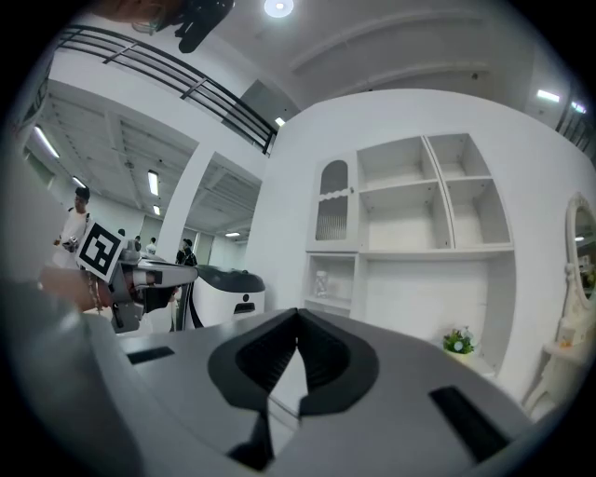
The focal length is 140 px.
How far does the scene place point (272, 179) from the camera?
184.3cm

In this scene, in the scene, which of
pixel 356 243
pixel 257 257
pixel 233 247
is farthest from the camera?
pixel 233 247

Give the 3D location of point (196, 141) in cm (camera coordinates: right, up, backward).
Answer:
(-124.8, 118.3, -124.9)

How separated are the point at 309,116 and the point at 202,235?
686.4 cm

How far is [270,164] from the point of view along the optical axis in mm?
2043

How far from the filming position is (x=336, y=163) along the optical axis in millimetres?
828

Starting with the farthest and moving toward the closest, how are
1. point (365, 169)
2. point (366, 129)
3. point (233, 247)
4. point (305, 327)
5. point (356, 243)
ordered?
1. point (233, 247)
2. point (366, 129)
3. point (365, 169)
4. point (356, 243)
5. point (305, 327)

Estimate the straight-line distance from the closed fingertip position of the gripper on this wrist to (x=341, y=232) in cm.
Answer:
62.0

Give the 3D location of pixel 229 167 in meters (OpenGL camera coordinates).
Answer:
(-1.001, 1.029, -1.743)

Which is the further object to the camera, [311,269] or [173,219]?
[173,219]

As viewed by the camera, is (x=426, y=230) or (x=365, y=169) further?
(x=365, y=169)

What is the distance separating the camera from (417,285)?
59.7cm

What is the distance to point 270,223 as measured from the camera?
1.554m

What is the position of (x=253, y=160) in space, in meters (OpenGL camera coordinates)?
(-0.702, 1.199, -1.910)

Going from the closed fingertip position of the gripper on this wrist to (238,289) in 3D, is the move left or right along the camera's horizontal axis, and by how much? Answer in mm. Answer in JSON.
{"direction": "left", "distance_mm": 397}

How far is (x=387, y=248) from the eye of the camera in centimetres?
74.9

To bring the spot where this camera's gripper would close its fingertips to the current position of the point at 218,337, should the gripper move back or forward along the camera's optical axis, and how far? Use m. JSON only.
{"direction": "back", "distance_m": 0.046}

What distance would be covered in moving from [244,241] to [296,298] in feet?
17.476

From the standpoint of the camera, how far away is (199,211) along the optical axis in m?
3.983

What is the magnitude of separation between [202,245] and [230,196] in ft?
15.290

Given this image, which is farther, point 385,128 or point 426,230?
point 385,128

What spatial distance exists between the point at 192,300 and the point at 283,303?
702 mm

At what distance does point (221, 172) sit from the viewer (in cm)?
209.1

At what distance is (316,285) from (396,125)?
145.6 centimetres

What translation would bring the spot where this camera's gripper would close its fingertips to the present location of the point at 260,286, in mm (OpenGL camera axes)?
(-300, -308, -925)

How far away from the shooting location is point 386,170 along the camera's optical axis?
0.857 meters

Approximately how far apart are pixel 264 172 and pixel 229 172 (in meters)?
0.575
